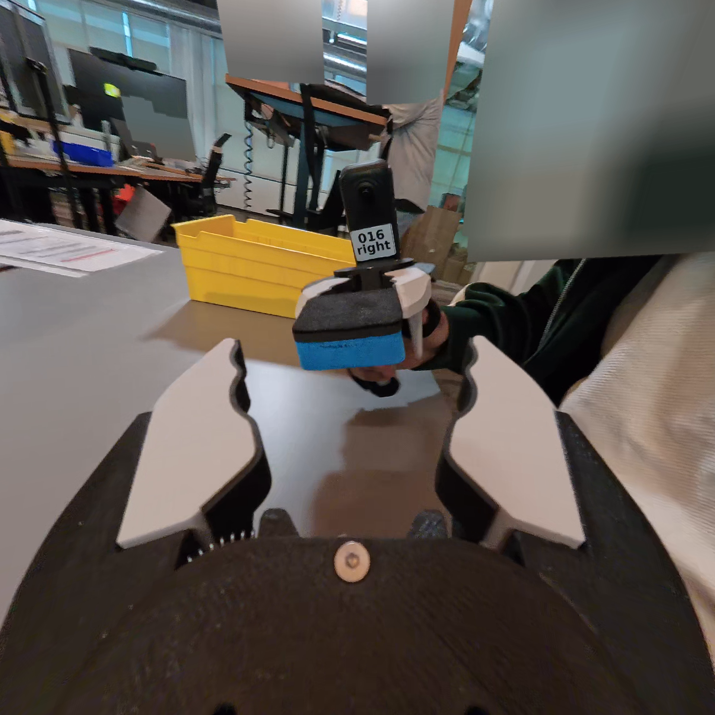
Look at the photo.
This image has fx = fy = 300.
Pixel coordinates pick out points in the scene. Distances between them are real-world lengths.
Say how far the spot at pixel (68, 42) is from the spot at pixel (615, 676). 862.8 cm
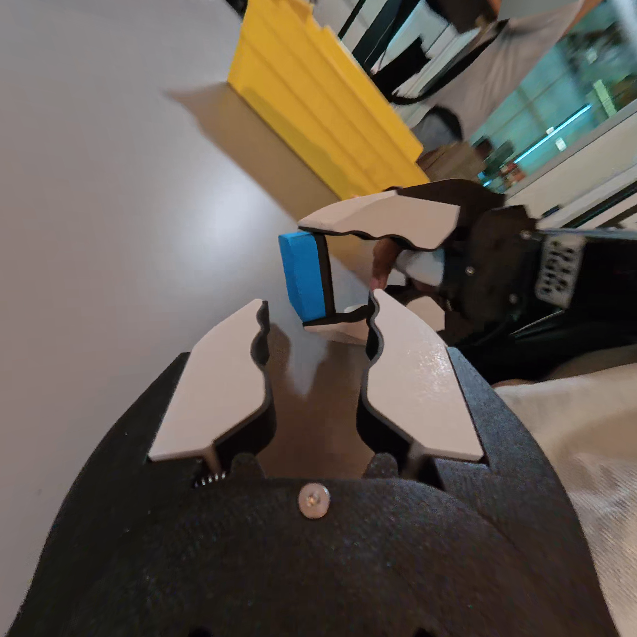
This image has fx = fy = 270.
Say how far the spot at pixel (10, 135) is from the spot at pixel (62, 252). 7.5 cm
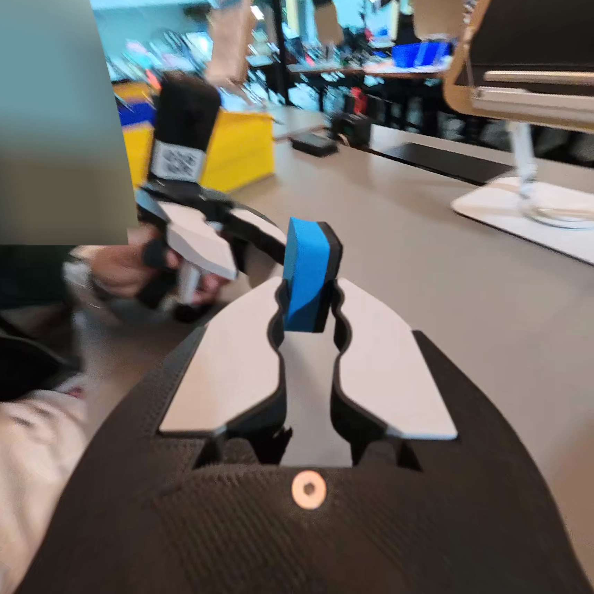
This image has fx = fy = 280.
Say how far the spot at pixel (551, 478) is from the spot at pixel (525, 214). 33.7 cm
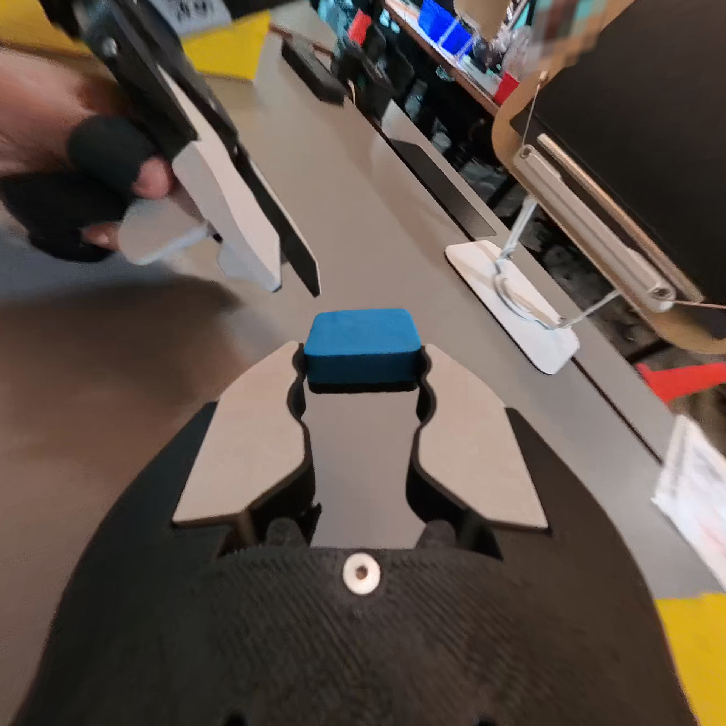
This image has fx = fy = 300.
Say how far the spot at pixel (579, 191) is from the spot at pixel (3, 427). 45.8 cm
